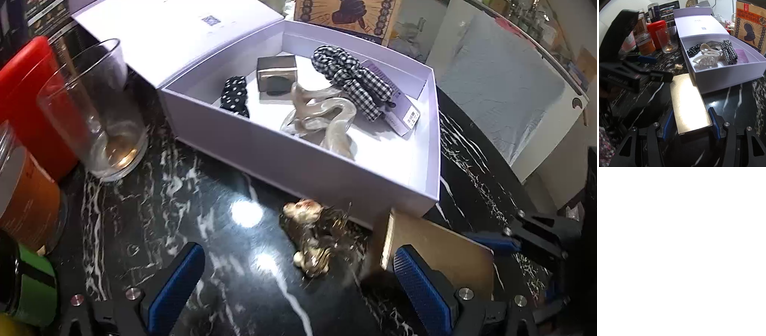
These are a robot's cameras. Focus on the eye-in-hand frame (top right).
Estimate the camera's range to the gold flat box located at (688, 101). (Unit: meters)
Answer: 0.109m
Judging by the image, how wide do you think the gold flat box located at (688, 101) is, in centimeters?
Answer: 4.2cm
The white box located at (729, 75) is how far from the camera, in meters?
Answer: 0.137m
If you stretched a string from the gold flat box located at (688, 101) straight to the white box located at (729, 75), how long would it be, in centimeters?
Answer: 9.1cm
